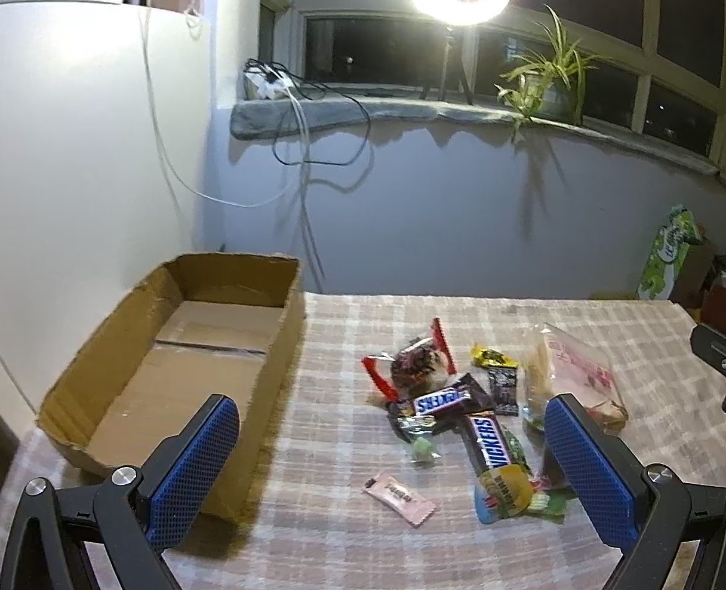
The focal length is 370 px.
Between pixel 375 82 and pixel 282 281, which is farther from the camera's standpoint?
pixel 375 82

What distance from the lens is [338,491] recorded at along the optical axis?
0.230 m

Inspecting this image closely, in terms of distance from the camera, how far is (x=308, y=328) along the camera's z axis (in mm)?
380

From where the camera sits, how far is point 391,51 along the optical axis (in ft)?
3.976

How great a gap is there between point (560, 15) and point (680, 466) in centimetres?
166.3

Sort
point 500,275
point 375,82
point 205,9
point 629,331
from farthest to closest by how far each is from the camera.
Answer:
point 375,82 > point 500,275 > point 205,9 > point 629,331

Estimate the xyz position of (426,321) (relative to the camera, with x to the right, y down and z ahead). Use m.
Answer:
(0.069, 0.029, 0.395)

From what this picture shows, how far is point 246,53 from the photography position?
2.479 ft

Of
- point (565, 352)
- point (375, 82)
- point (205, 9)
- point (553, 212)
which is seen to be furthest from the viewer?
point (375, 82)

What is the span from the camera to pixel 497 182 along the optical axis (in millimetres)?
734

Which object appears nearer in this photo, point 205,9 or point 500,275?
point 205,9

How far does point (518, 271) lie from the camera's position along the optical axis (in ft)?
2.780

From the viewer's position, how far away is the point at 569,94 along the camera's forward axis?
2.009 ft

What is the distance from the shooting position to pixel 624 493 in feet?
0.182

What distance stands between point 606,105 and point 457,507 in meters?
1.784

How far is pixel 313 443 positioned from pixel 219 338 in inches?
6.15

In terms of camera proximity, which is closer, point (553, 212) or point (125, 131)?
point (125, 131)

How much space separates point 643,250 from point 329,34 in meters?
1.344

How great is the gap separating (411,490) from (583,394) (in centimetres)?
15.3

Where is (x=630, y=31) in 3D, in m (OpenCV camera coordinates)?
(1.191, -1.218, 1.010)

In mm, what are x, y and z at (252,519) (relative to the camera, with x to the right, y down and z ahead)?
(-77, 150, 206)

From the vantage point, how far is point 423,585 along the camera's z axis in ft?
0.555

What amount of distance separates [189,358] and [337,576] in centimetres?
24.1
